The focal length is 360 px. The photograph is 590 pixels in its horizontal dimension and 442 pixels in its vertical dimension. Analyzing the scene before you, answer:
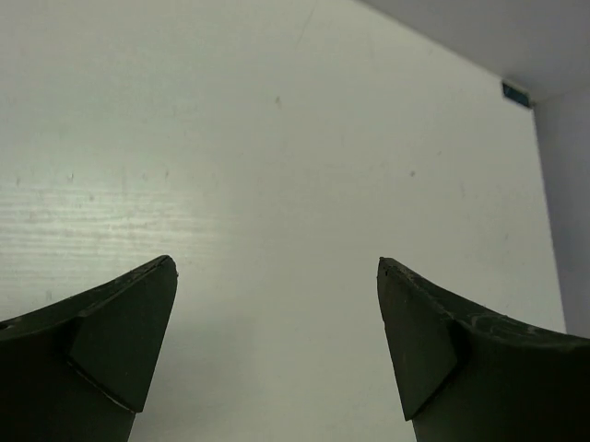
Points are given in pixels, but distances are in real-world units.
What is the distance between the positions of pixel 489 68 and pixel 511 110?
9.0cm

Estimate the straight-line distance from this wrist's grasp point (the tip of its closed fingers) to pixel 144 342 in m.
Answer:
0.06

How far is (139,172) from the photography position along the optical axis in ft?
0.92

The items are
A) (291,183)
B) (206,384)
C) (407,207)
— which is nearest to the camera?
(206,384)

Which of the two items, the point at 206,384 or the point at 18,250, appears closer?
the point at 18,250

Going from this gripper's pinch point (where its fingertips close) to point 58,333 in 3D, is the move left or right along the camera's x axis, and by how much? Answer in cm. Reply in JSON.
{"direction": "left", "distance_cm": 4.3}

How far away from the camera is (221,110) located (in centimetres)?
32.5

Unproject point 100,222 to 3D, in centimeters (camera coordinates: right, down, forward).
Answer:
(-13.5, -0.2, 25.9)

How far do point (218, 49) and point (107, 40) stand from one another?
9.6 centimetres

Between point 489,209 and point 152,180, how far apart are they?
49.6 cm

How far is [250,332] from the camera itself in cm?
31.1

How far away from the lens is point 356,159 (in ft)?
1.35

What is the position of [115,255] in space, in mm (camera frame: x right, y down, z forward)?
(-125, 23, 262)

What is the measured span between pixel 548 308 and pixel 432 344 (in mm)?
675

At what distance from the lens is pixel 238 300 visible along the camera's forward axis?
1.014 feet

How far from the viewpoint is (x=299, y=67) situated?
15.08 inches

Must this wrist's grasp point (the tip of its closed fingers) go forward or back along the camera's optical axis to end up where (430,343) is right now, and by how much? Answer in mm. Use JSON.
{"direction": "back", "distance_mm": 57}

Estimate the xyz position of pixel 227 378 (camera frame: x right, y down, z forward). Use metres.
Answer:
(-0.050, 0.125, 0.294)

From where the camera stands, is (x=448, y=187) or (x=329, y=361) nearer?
(x=329, y=361)

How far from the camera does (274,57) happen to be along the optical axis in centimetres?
36.7

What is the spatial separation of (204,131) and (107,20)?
4.34 inches

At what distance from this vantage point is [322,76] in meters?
0.40

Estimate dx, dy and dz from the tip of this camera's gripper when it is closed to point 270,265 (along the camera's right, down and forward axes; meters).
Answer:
(-0.011, 0.021, 0.182)

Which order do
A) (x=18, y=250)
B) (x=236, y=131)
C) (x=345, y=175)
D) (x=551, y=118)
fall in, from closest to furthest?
(x=18, y=250) < (x=236, y=131) < (x=345, y=175) < (x=551, y=118)

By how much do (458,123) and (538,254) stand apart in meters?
0.28

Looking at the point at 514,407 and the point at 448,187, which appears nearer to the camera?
the point at 514,407

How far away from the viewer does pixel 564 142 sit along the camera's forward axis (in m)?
0.70
